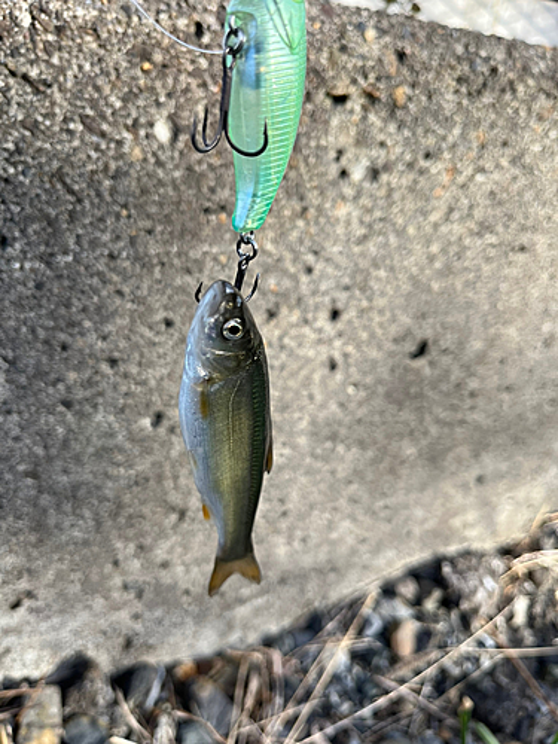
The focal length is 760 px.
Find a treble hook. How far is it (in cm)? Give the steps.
Location: (226, 103)
Endpoints: (216, 146), (232, 29)
Size in the image = sqrt((232 - 216)^2 + (146 - 29)^2) = 118 px
Actual size: about 2.5 cm
Depth = focal length * actual size / size in the image = 760 * 2.5 / 118 = 16.1 cm
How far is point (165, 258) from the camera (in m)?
0.22
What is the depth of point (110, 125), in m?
0.20
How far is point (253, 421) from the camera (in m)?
0.19
